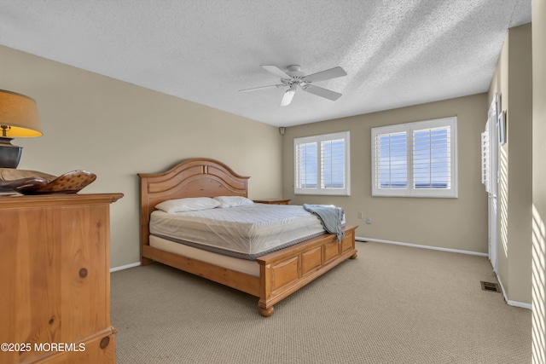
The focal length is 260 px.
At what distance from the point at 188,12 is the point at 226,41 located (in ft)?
1.49

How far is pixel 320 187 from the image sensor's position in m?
5.62

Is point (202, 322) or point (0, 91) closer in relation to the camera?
point (0, 91)

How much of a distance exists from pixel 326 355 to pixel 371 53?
2.70 metres

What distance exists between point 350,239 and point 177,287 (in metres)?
2.33

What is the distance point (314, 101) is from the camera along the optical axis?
4.19 metres

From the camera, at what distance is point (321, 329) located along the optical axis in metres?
1.99

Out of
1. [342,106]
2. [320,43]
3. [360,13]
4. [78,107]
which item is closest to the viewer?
[360,13]

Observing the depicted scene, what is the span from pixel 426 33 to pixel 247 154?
3638 mm

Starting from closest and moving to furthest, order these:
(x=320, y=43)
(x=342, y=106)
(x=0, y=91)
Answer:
(x=0, y=91) < (x=320, y=43) < (x=342, y=106)

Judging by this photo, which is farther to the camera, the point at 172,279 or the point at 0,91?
the point at 172,279

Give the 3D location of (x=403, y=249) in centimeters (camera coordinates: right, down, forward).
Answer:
(214, 111, 432)

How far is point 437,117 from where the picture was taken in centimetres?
425

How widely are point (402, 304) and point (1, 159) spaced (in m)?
2.95

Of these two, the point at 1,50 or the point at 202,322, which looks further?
the point at 1,50

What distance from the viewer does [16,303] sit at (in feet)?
2.94

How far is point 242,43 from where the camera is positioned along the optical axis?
249cm

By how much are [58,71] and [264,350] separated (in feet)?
11.5

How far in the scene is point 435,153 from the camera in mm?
4254

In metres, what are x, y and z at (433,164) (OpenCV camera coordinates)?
(2.62, -0.28, 4.27)

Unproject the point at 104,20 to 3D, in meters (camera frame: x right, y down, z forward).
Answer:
(-1.39, -1.34, 2.16)

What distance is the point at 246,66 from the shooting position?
298 cm

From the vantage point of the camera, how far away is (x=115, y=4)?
1987 mm
